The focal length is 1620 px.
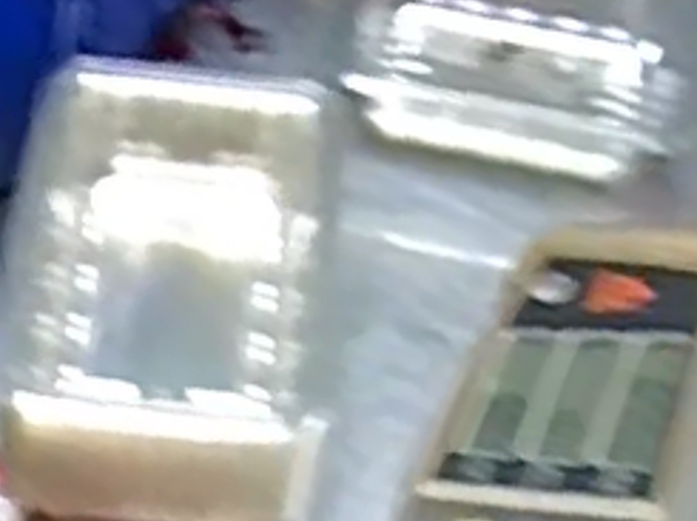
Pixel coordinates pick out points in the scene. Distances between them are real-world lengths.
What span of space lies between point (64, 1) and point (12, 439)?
22.3 cm

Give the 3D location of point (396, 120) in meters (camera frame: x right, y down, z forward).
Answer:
(0.024, -0.070, 0.821)

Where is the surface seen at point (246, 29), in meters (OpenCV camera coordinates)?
(-0.055, -0.122, 0.863)

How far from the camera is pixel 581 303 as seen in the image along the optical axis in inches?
28.59

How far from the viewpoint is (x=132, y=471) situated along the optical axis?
0.594 meters

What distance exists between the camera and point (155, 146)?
721 mm

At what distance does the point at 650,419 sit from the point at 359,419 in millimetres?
131

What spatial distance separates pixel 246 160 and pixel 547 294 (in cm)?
14.7

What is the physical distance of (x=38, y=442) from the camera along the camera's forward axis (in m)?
0.590

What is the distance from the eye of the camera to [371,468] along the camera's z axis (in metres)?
0.722

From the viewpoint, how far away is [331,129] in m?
0.680

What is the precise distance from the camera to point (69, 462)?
0.594 metres

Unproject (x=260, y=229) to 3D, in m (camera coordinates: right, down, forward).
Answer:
(-0.040, -0.014, 0.731)

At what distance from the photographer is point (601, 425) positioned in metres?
0.681

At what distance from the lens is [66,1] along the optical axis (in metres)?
0.726

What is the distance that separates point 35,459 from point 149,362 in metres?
0.075

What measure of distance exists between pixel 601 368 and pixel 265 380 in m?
0.146
